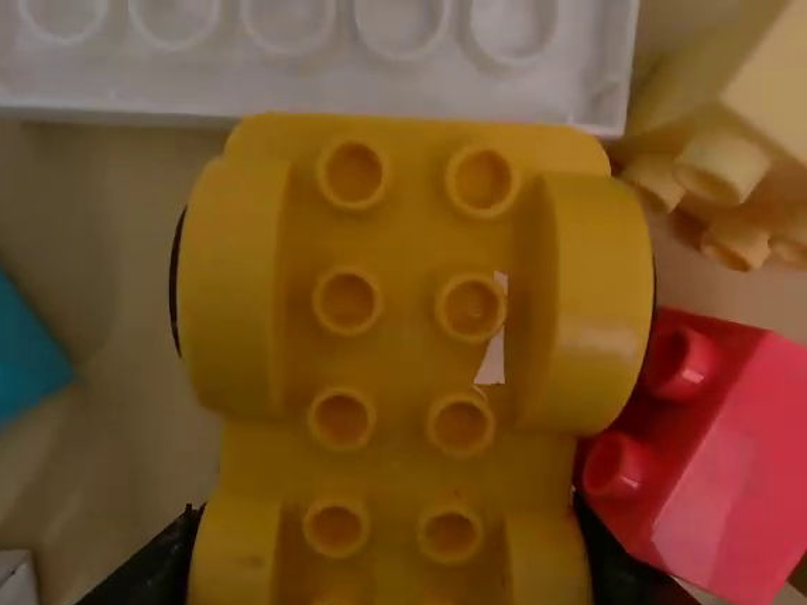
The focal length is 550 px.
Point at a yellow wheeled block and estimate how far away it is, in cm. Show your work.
Location: (405, 354)
Opposite edges: (196, 395), (629, 395)
Apparent size = 629 - 196 = 433 px
Real size: about 5.3 cm
Distance = focal length * real size / apparent size = 550 * 5.3 / 433 = 6.7 cm
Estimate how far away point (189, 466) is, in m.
0.104
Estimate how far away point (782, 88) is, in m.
0.063
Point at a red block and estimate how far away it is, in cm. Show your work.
Location: (716, 481)
Opposite edges: (660, 568), (770, 332)
Apparent size = sqrt((770 - 660)^2 + (568 - 332)^2) = 260 px
Real size: about 3.4 cm
Distance = focal length * real size / apparent size = 550 * 3.4 / 260 = 7.2 cm
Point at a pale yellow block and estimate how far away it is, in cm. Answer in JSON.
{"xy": [737, 99], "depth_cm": 6.4}
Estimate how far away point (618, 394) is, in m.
0.065
